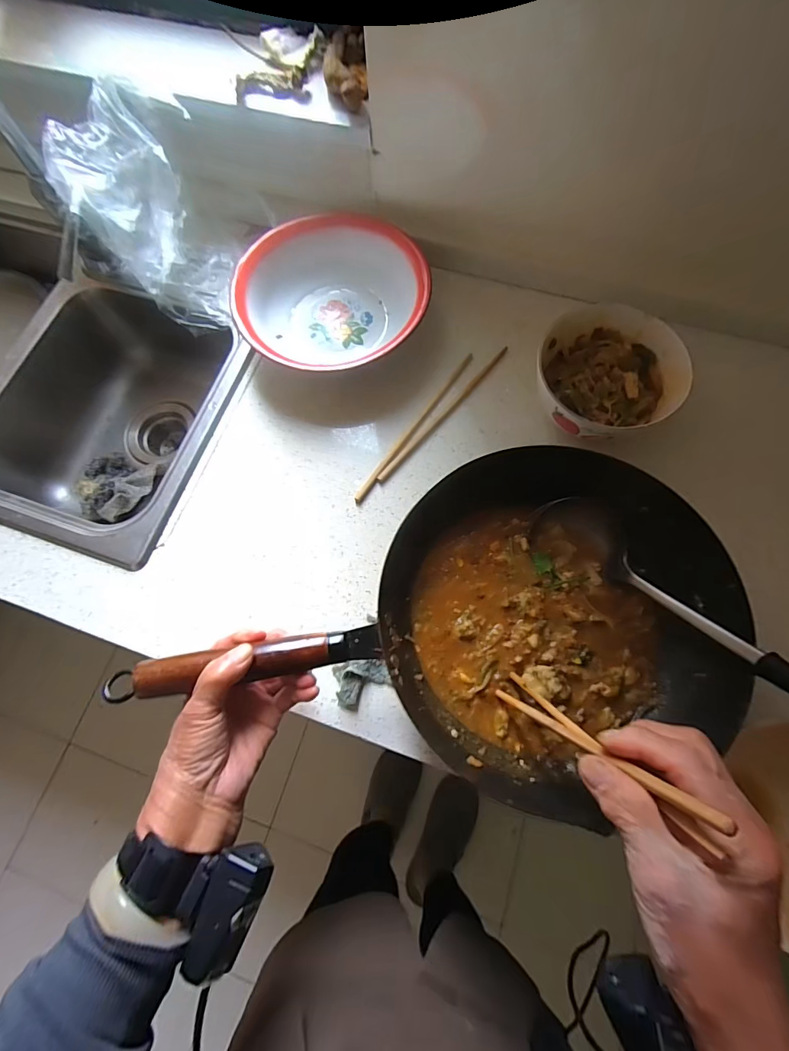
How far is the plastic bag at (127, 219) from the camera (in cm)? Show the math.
Opposite edges: (92, 83), (230, 327)
Real size ≈ 33.4 cm
Size in the image = √((230 - 92)² + (327 - 83)²) = 280 px
Focal length ≈ 440 px
Distance = focal length × real size / size in the image = 440 × 33.4 / 280 = 52.5 cm
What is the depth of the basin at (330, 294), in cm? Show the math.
Opposite edges: (230, 294), (431, 294)
Real size ≈ 25.2 cm
Size in the image = 431 - 230 = 201 px
Distance = focal length × real size / size in the image = 440 × 25.2 / 201 = 55.2 cm
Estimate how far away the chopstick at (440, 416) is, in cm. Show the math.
Opposite edges: (507, 349), (377, 482)
Real size ≈ 22.3 cm
Size in the image = √((507 - 377)² + (482 - 349)²) = 186 px
Distance = focal length × real size / size in the image = 440 × 22.3 / 186 = 52.8 cm
